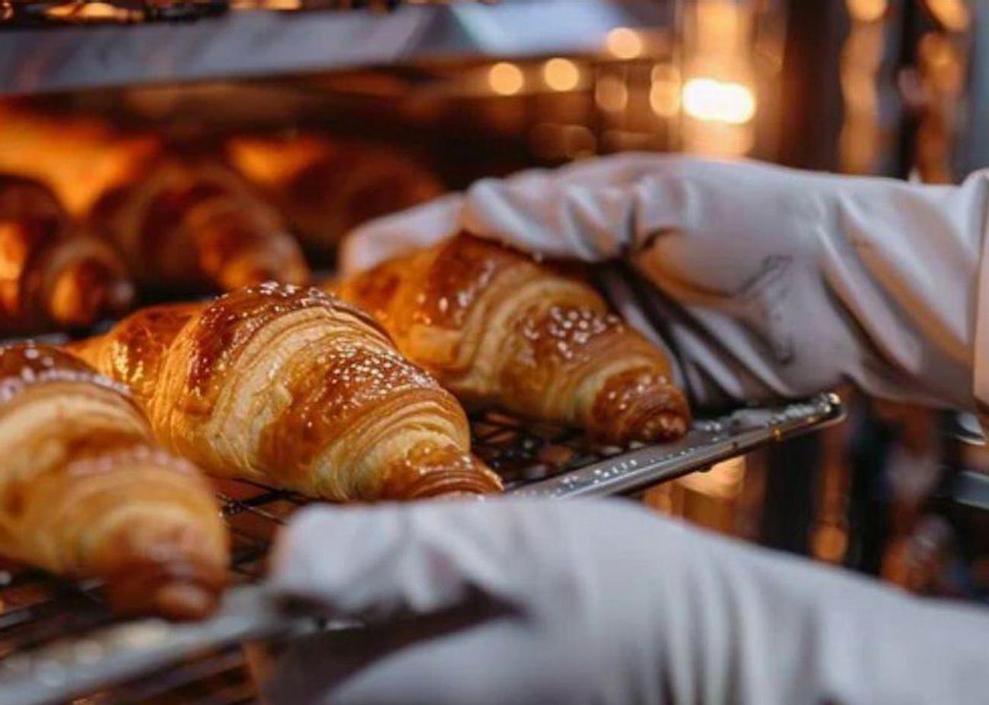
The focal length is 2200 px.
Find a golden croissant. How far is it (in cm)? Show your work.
Pixel: (293, 397)
Endpoints: (73, 346), (497, 480)
Size in pixels = sqrt((497 - 73)^2 + (480 - 346)^2) = 445 px
Physical size ≈ 13.0 cm
Depth = focal length * physical size / size in pixels = 2200 * 13.0 / 445 = 64.3 cm
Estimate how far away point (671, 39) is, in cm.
93.4
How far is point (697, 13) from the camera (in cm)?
94.5
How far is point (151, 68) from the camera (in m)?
0.773
